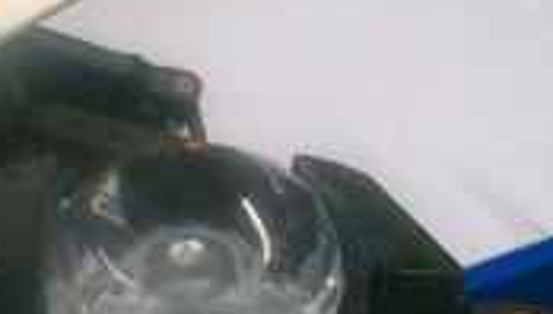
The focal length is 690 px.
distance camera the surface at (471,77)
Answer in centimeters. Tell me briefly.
The camera sees the surface at (471,77) at a depth of 39.5 centimeters.
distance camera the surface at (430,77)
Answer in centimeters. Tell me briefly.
The camera sees the surface at (430,77) at a depth of 39.5 centimeters.
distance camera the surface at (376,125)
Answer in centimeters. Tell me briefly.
The camera sees the surface at (376,125) at a depth of 36.3 centimeters.
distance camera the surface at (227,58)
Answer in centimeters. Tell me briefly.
The camera sees the surface at (227,58) at a depth of 41.0 centimeters.
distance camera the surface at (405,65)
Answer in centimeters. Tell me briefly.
The camera sees the surface at (405,65) at a depth of 40.6 centimeters.
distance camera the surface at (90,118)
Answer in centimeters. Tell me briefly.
The camera sees the surface at (90,118) at a depth of 18.7 centimeters.
